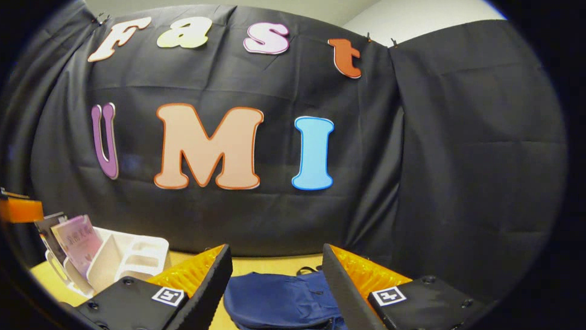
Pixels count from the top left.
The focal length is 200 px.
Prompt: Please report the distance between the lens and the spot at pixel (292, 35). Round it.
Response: The camera is 27 inches from the spot at pixel (292, 35).

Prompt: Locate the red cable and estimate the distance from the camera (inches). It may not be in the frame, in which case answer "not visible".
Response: not visible

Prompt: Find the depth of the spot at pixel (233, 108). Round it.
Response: The depth is 23 inches.

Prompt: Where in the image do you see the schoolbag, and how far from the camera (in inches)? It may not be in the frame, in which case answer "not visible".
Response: (280, 306), 15 inches

